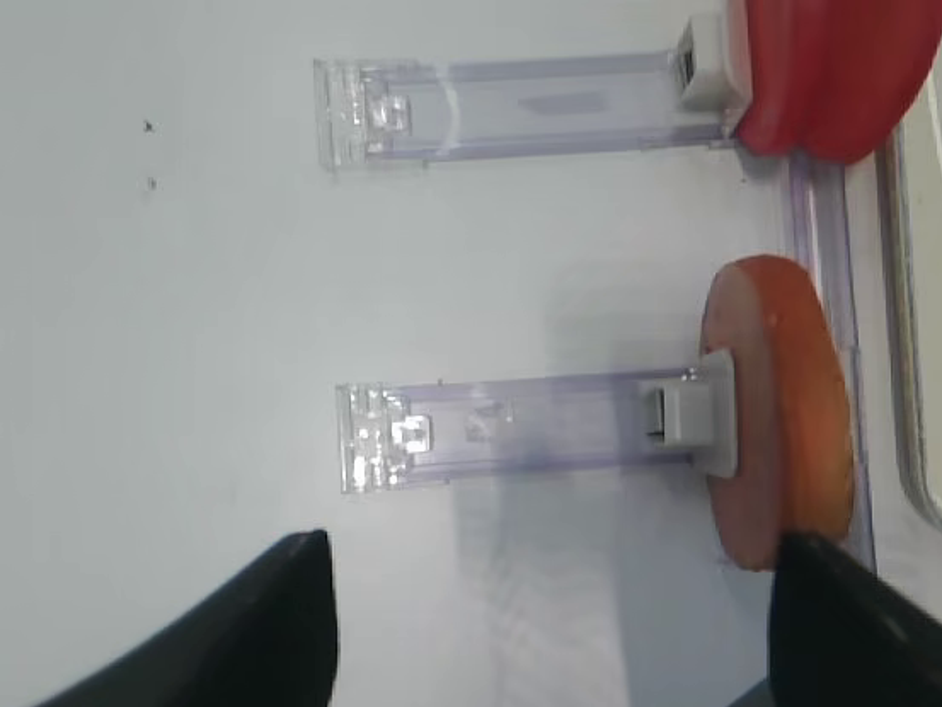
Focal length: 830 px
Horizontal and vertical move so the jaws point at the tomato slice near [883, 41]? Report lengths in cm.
right: 9.3 cm / up: 7.0 cm

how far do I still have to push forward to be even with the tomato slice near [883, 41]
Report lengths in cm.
14.6 cm

